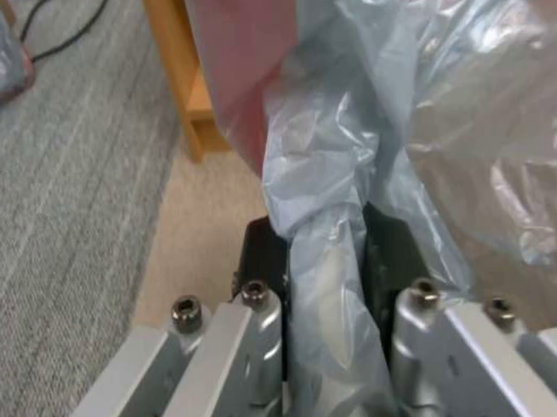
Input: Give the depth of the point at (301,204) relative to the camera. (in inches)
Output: 4.5 in
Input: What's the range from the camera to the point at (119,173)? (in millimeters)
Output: 503 mm
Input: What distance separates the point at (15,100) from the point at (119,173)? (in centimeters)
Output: 28.2 cm
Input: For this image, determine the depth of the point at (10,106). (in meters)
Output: 0.612 m
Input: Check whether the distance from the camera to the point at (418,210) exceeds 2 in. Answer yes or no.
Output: yes
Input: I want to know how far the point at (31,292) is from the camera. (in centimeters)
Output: 42.2 cm
